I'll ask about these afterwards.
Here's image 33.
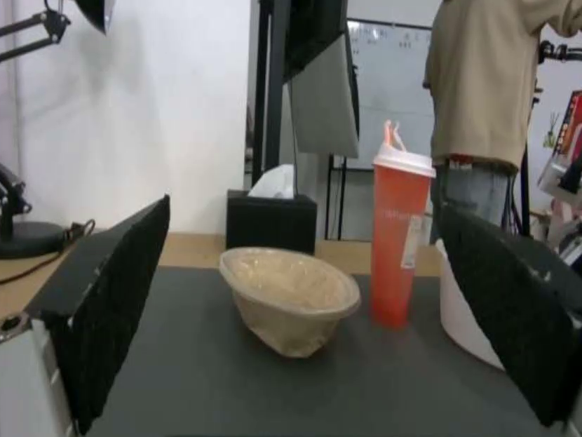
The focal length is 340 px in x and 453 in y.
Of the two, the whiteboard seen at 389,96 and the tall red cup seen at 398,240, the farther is the whiteboard.
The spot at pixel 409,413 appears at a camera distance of 359 millimeters.
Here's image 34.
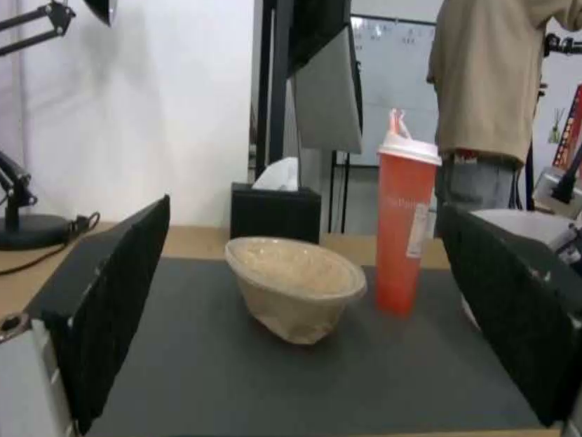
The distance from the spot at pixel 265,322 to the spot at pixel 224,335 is 56 millimeters.
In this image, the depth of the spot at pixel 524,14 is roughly 1232 millimeters.
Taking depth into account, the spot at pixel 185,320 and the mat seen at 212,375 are 109 millimeters apart.
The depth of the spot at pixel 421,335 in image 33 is 502 millimeters.
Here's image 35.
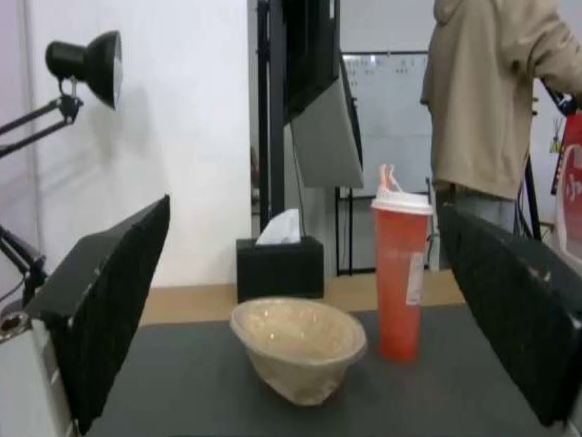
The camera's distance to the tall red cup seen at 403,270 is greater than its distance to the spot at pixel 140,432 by 120 millimeters.
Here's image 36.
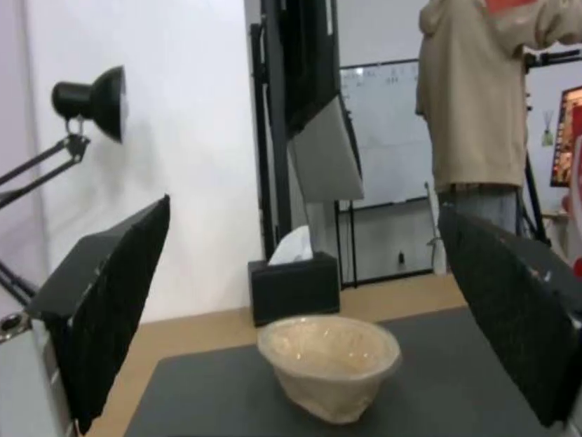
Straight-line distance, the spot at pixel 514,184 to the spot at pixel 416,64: 1858 millimeters.
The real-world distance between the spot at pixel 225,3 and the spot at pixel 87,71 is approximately 370 millimeters.
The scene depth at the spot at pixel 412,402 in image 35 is 443 millimeters.
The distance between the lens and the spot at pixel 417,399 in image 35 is 448 millimeters.
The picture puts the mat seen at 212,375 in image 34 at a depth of 357 millimeters.
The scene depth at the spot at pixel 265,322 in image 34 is 419 millimeters.
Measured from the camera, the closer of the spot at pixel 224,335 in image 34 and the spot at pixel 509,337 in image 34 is the spot at pixel 509,337 in image 34.
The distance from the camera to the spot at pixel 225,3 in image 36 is 872 millimeters.
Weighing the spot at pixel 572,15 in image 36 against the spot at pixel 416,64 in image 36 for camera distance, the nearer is the spot at pixel 572,15 in image 36.
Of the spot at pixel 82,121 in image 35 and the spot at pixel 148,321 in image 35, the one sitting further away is the spot at pixel 82,121 in image 35.
